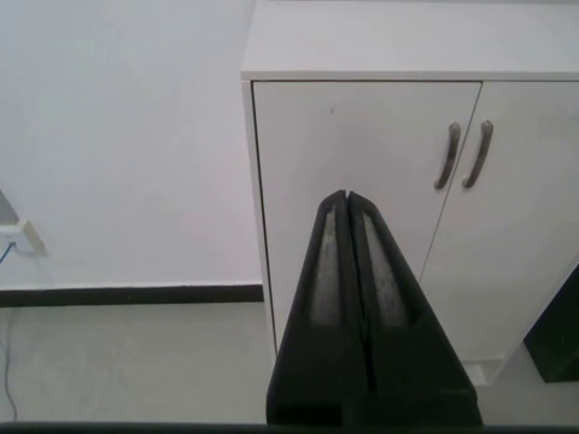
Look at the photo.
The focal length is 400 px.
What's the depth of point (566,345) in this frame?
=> ~0.863 m.
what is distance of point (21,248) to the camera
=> ~1.009 m.
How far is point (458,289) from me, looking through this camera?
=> ~0.700 m.
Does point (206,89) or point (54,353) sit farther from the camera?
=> Point (54,353).
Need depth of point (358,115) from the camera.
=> ~0.454 m.
